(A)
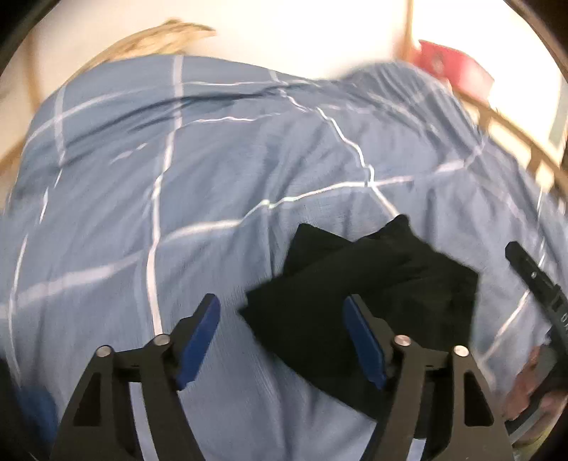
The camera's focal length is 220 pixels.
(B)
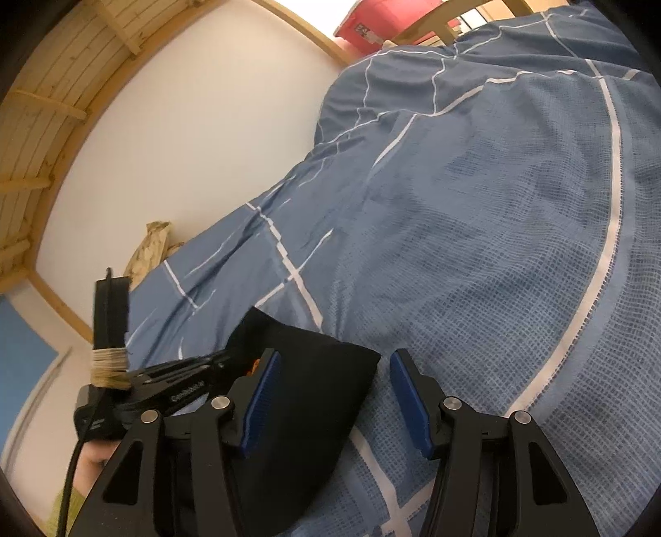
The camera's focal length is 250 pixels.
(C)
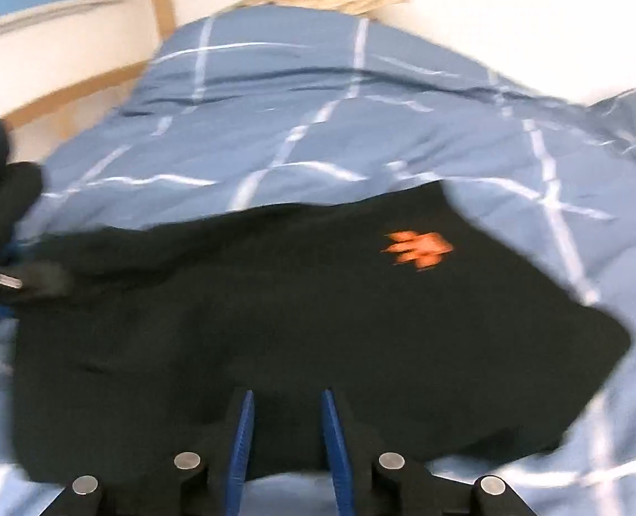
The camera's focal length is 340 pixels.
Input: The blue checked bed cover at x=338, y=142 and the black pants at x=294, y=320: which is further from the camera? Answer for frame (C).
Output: the blue checked bed cover
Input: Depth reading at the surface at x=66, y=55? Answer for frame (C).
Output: 75.6 cm
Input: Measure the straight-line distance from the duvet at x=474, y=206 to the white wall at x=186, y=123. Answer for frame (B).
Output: 115.9 cm
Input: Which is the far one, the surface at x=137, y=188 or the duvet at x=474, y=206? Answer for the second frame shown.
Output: the surface at x=137, y=188
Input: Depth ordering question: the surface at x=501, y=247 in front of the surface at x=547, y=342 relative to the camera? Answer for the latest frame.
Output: no
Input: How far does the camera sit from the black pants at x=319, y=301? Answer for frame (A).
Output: 16.6 cm
